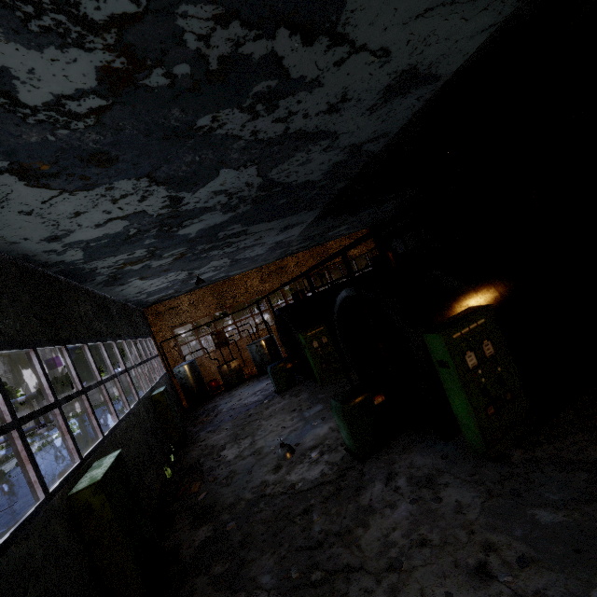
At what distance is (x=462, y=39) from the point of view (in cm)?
498

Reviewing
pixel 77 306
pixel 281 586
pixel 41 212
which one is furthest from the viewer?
pixel 77 306

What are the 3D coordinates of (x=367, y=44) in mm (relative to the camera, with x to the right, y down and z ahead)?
(966, -3583, 4207)

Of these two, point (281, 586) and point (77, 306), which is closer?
point (281, 586)

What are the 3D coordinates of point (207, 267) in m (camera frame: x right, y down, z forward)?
(-4.42, -1.52, 14.51)

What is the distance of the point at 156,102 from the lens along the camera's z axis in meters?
3.72

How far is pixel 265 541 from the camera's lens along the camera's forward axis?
555cm

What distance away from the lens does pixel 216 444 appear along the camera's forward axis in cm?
1112

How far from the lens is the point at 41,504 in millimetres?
4152

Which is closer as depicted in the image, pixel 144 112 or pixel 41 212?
pixel 144 112

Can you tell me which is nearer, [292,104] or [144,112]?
[144,112]

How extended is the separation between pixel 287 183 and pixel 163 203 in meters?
3.29

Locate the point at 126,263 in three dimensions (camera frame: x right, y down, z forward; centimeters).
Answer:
(-530, -108, 920)

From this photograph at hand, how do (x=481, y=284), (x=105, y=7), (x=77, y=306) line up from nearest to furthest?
(x=105, y=7) → (x=481, y=284) → (x=77, y=306)

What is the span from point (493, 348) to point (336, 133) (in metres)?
5.36

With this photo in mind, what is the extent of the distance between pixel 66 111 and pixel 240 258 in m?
12.4

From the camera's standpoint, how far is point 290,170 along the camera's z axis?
7.34 metres

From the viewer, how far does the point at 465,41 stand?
508 centimetres

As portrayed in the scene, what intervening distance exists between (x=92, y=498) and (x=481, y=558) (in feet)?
18.7

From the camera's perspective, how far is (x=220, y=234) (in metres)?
10.2

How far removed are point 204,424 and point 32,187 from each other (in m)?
12.3

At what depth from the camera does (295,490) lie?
6664 mm

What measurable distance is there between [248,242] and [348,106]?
26.7 feet
